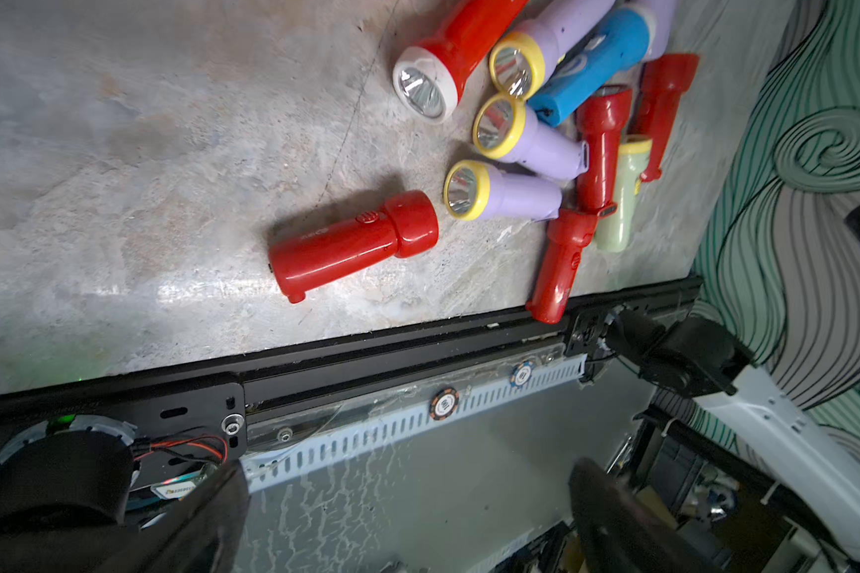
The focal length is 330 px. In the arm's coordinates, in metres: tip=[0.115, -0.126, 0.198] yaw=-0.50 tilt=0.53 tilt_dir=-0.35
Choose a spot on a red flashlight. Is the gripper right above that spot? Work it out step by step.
Red flashlight: at (312, 259)
Spot straight below the gripper: (289, 280)
Gap right in the image: about 0.016 m
Gap up in the image: about 0.011 m
Image right, in the arm's axes = (cos(yaw), sin(yaw)) = (cos(-0.50), sin(-0.50)) = (0.878, -0.479)
Image up, in the arm's axes = (-sin(yaw), cos(yaw)) = (0.479, 0.878)
Move = gap right * image right + gap up * image up = 0.016 * (0.878, -0.479) + 0.011 * (0.479, 0.878) = (0.019, 0.002) m
Goal = tip + move = (0.115, -0.126) + (0.019, 0.002) = (0.134, -0.124) m
Length of the move = sqrt(0.019^2 + 0.002^2) = 0.019 m
Lined up (within 0.02 m)? 0.019 < 0.02, so yes
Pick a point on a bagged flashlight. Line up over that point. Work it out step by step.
Bagged flashlight: at (484, 193)
Spot straight below the gripper: (289, 280)
Gap right in the image: about 0.154 m
Gap up in the image: about 0.042 m
Image right, in the arm's axes = (cos(yaw), sin(yaw)) = (cos(-0.50), sin(-0.50)) = (0.878, -0.479)
Image up, in the arm's axes = (-sin(yaw), cos(yaw)) = (0.479, 0.878)
Move = gap right * image right + gap up * image up = 0.154 * (0.878, -0.479) + 0.042 * (0.479, 0.878) = (0.155, -0.037) m
Goal = tip + move = (0.115, -0.126) + (0.155, -0.037) = (0.270, -0.163) m
Length of the move = sqrt(0.155^2 + (-0.037)^2) = 0.159 m
Lined up before moving (within 0.02 m)? 0.159 >= 0.02, so no
